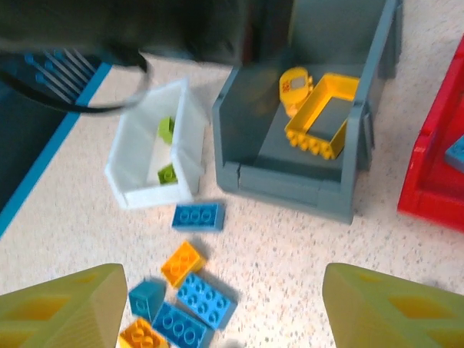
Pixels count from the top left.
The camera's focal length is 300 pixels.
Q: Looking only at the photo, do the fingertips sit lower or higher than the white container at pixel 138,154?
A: Lower
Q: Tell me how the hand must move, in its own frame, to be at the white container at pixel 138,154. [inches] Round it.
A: 5 in to the left, 5 in down, 15 in forward
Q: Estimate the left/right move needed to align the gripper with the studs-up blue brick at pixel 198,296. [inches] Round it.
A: 1 in to the left
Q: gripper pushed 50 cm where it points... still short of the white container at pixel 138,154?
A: No
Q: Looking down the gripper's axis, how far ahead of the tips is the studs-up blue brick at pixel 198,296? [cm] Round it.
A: Approximately 17 cm
